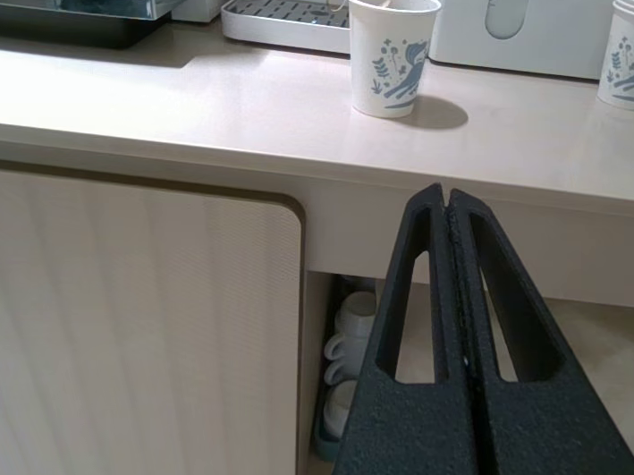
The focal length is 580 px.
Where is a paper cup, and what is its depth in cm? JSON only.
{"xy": [389, 12], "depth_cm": 42.7}
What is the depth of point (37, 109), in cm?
42.5
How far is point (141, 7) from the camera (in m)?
0.495
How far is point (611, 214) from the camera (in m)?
0.427
